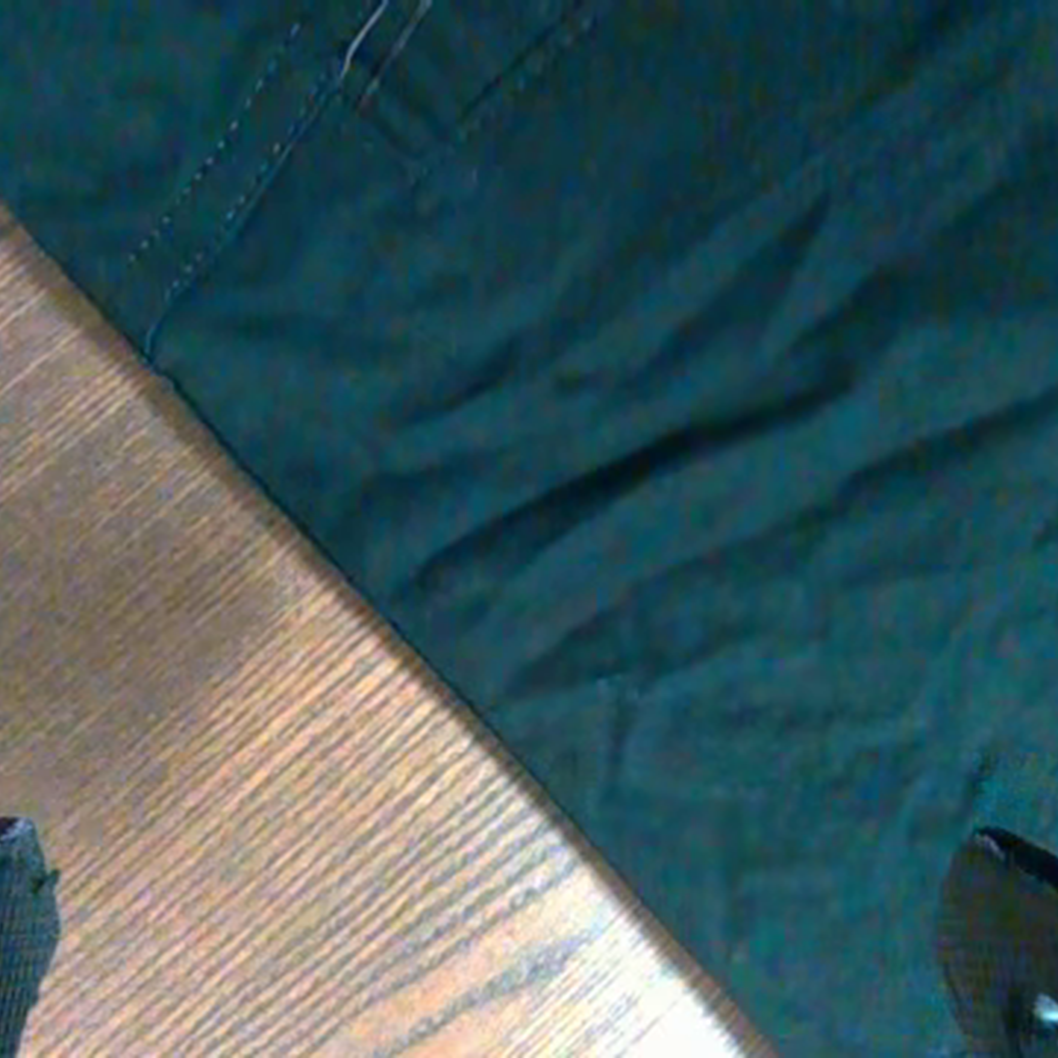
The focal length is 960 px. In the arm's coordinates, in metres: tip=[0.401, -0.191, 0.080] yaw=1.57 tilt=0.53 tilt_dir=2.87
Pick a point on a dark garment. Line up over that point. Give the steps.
Dark garment: at (883, 442)
Spot straight below the gripper: (421, 742)
Offset right in the image ≈ 0.099 m
Offset up in the image ≈ 0.062 m
Image right, in the arm's axes = (cos(yaw), sin(yaw)) = (cos(1.57), sin(1.57)) = (0.001, 1.000)
Image up, in the arm's axes = (-sin(yaw), cos(yaw)) = (-1.000, 0.001)
Move = offset right × image right + offset up × image up = 0.099 × (0.001, 1.000) + 0.062 × (-1.000, 0.001) = (-0.062, 0.099) m
Goal = tip + move = (0.401, -0.191) + (-0.062, 0.099) = (0.339, -0.092) m
Length of the move = √((-0.062)² + 0.099²) = 0.117 m
Lined up before the move (within 0.02 m)? 0.117 ≥ 0.02, so no
